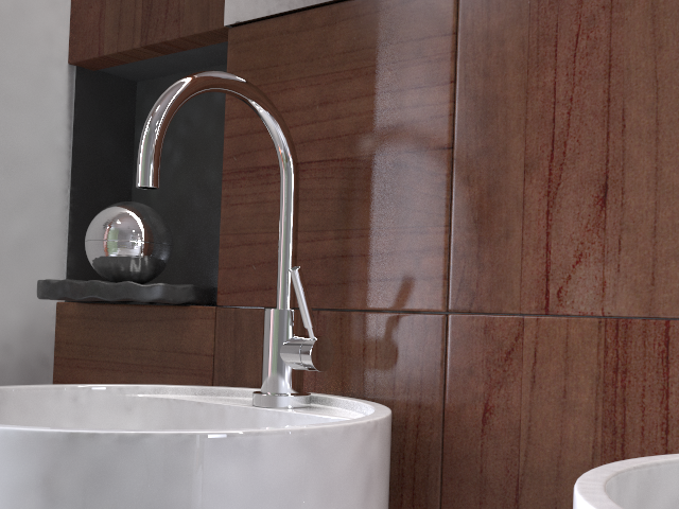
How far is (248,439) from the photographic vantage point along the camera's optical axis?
0.63 m

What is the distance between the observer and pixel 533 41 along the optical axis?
0.83 metres

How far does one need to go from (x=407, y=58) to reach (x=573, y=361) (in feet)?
1.11

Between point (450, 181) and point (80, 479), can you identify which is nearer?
point (80, 479)

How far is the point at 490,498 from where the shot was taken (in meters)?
0.82

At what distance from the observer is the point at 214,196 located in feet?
4.14

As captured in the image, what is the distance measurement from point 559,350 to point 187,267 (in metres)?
0.64

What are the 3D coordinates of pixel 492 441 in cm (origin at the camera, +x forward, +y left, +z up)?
(82, -14, -17)

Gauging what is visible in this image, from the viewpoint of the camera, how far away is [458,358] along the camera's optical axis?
852mm

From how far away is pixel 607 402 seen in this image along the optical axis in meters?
0.75

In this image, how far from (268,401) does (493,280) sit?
0.81ft

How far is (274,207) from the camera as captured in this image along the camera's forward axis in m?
1.02

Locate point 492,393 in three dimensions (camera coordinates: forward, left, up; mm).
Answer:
(825, -136, -124)

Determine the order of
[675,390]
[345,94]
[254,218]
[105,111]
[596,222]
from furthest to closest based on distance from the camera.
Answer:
[105,111] → [254,218] → [345,94] → [596,222] → [675,390]

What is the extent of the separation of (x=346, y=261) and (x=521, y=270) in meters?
0.20

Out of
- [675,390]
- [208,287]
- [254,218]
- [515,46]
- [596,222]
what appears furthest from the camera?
[208,287]

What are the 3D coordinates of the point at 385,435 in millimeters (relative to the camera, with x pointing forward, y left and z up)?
(753, -37, -146)

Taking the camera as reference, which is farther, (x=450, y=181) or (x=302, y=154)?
(x=302, y=154)

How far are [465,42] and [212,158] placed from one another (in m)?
0.49

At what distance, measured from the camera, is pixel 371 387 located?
3.00ft

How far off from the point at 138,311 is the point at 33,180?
243 mm

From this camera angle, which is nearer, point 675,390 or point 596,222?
point 675,390

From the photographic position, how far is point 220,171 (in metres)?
1.26
